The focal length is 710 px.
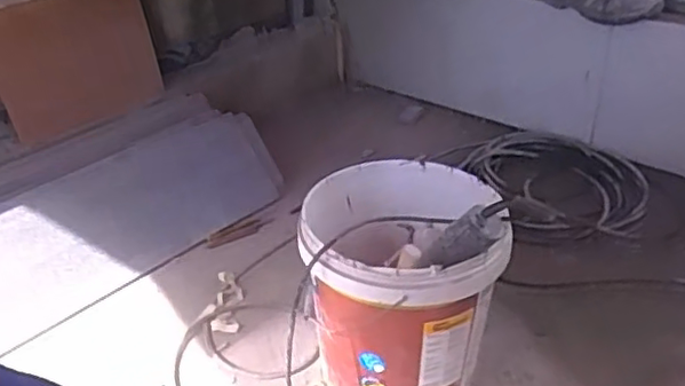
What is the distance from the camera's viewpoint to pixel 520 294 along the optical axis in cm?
136.0

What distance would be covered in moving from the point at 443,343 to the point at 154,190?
0.757m

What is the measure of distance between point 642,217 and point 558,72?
44.1 cm

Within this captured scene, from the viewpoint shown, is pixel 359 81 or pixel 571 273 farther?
pixel 359 81

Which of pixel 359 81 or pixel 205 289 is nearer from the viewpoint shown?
pixel 205 289

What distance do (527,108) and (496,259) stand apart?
102.7cm

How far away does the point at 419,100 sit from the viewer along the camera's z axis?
206.8 centimetres

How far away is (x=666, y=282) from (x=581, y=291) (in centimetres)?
15.5

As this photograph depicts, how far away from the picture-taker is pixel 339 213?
114.3 centimetres

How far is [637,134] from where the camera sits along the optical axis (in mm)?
1765

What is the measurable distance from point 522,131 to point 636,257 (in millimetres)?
520

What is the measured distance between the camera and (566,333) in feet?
4.111

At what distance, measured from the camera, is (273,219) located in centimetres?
159.4

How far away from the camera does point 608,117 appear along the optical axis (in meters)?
1.796

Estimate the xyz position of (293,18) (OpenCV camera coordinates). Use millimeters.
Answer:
(-155, -527, 2177)

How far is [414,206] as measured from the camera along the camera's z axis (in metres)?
1.143

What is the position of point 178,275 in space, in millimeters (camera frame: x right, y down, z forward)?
(-337, 169, 1432)

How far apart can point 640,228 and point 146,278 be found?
1.031 m

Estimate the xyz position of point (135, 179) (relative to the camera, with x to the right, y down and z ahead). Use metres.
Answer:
(-0.441, -0.028, 1.481)

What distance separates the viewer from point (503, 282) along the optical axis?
4.545ft
